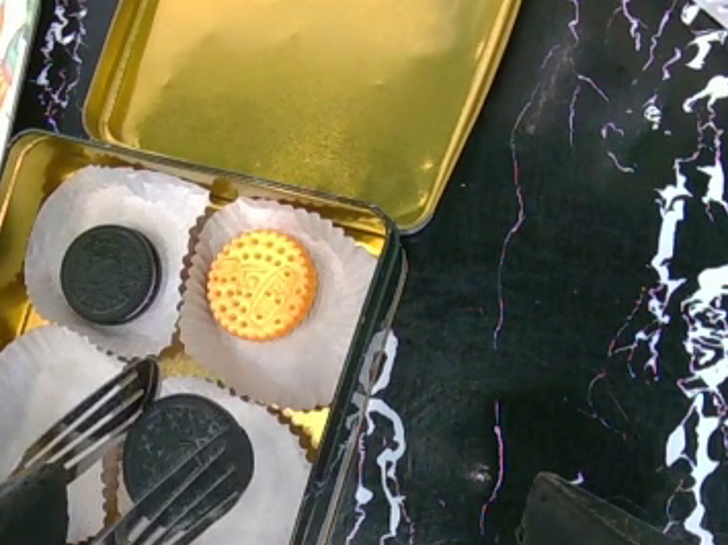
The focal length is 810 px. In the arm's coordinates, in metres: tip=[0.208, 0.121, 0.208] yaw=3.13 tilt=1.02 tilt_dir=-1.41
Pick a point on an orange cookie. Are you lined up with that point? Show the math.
Orange cookie: pixel (261, 285)
Spot straight below the gripper: (418, 488)
Error right in the image: about -0.060 m
Error up in the image: about 0.085 m
Image right, in the arm's axes = (cos(yaw), sin(yaw)) = (cos(3.13), sin(3.13)) = (-1.000, 0.012)
Image up, in the arm's axes = (-sin(yaw), cos(yaw)) = (-0.012, -1.000)
Move = error right * image right + error up * image up = -0.060 * (-1.000, 0.012) + 0.085 * (-0.012, -1.000) = (0.059, -0.086) m
Target = tip + move = (0.208, 0.121) + (0.059, -0.086) = (0.267, 0.035) m
Length of the move = sqrt(0.059^2 + (-0.086)^2) = 0.104 m
Lined up (within 0.02 m)? 0.104 >= 0.02, so no
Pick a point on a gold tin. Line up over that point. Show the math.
Gold tin: pixel (308, 33)
Spot straight below the gripper: (418, 488)
Error right in the image: about -0.041 m
Error up in the image: about 0.204 m
Image right, in the arm's axes = (cos(yaw), sin(yaw)) = (cos(3.13), sin(3.13)) = (-1.000, 0.012)
Image up, in the arm's axes = (-sin(yaw), cos(yaw)) = (-0.012, -1.000)
Move = error right * image right + error up * image up = -0.041 * (-1.000, 0.012) + 0.204 * (-0.012, -1.000) = (0.039, -0.204) m
Target = tip + move = (0.208, 0.121) + (0.039, -0.204) = (0.247, -0.083) m
Length of the move = sqrt(0.039^2 + (-0.204)^2) = 0.208 m
Lined up before moving (within 0.02 m)? 0.208 >= 0.02, so no
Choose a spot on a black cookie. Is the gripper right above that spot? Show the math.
Black cookie: pixel (111, 263)
Spot straight below the gripper: (418, 488)
Error right in the image: about -0.129 m
Error up in the image: about 0.101 m
Image right, in the arm's axes = (cos(yaw), sin(yaw)) = (cos(3.13), sin(3.13)) = (-1.000, 0.012)
Image up, in the arm's axes = (-sin(yaw), cos(yaw)) = (-0.012, -1.000)
Move = error right * image right + error up * image up = -0.129 * (-1.000, 0.012) + 0.101 * (-0.012, -1.000) = (0.128, -0.103) m
Target = tip + move = (0.208, 0.121) + (0.128, -0.103) = (0.336, 0.018) m
Length of the move = sqrt(0.128^2 + (-0.103)^2) = 0.164 m
Lined up (within 0.02 m)? 0.164 >= 0.02, so no
